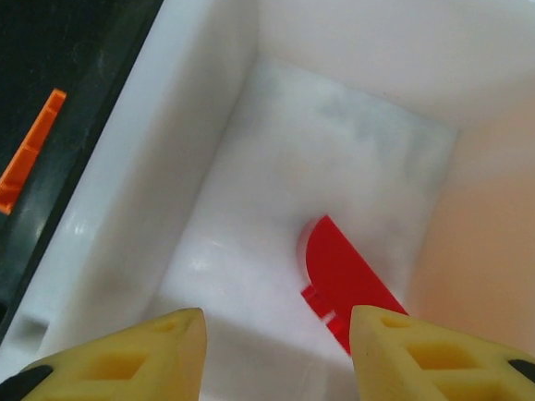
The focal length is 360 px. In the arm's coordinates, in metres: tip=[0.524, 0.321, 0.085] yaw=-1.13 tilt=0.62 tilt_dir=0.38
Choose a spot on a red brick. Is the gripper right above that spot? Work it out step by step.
Red brick: pixel (345, 288)
Where the gripper would land: (271, 296)
Error right in the picture ≈ 0.024 m
Error up in the picture ≈ 0.005 m
Picture right, in the arm's axes = (cos(yaw), sin(yaw)) = (cos(-1.13), sin(-1.13)) = (0.427, -0.904)
Picture up, in the arm's axes = (-sin(yaw), cos(yaw)) = (0.904, 0.427)
Move = error right * picture right + error up * picture up = 0.024 * (0.427, -0.904) + 0.005 * (0.904, 0.427) = (0.015, -0.020) m
New position = tip + move = (0.524, 0.321) + (0.015, -0.020) = (0.539, 0.301) m
Length of the move = sqrt(0.015^2 + (-0.020)^2) = 0.025 m
Lined up (within 0.02 m)? 0.025 >= 0.02, so no
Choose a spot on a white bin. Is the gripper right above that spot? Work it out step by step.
White bin: pixel (345, 20)
Where the gripper would land: (271, 296)
Error right in the picture ≈ 0.027 m
Error up in the picture ≈ 0.100 m
Picture right, in the arm's axes = (cos(yaw), sin(yaw)) = (cos(-1.13), sin(-1.13)) = (0.427, -0.904)
Picture up, in the arm's axes = (-sin(yaw), cos(yaw)) = (0.904, 0.427)
Move = error right * picture right + error up * picture up = 0.027 * (0.427, -0.904) + 0.100 * (0.904, 0.427) = (0.102, 0.018) m
New position = tip + move = (0.524, 0.321) + (0.102, 0.018) = (0.626, 0.339) m
Length of the move = sqrt(0.102^2 + 0.018^2) = 0.104 m
Lined up (within 0.02 m)? 0.104 >= 0.02, so no
